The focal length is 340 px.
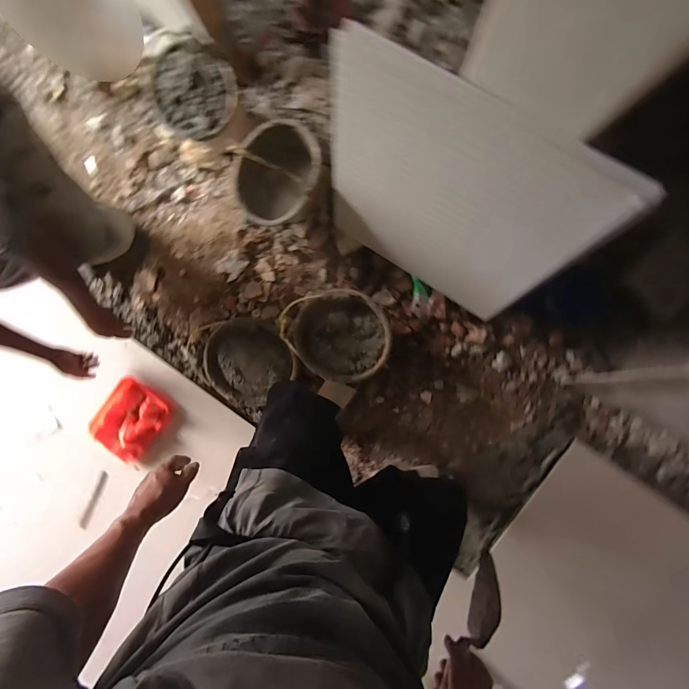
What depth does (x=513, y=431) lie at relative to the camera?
3.732ft

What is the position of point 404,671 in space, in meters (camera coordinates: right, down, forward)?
(0.051, 0.279, 0.291)

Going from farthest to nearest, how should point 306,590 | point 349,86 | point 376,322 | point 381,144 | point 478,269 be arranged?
point 376,322 > point 478,269 > point 381,144 > point 349,86 > point 306,590

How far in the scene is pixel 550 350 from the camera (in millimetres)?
1139

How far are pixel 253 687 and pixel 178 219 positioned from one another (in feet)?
4.352

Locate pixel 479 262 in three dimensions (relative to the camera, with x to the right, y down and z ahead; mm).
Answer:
(345, -211, 871)

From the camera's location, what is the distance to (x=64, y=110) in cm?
122.3

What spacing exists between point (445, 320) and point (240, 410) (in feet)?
2.533

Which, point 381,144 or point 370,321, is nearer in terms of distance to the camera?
point 381,144

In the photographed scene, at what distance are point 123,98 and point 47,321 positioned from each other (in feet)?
2.608

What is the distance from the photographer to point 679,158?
1307 mm

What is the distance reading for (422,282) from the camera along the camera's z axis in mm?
1127

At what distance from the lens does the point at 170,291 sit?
120.7 centimetres

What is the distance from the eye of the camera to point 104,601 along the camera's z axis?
1.178 feet

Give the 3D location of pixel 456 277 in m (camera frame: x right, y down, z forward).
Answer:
(0.329, -0.198, 0.999)

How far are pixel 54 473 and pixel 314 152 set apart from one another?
147.6 cm

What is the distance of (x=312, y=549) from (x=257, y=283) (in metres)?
0.983

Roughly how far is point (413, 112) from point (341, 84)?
162 millimetres

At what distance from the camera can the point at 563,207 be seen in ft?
2.062

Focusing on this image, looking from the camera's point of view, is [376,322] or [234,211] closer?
[376,322]

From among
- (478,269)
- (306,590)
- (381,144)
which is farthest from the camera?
(478,269)

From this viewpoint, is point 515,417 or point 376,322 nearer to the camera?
point 376,322

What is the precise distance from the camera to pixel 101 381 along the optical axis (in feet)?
3.809
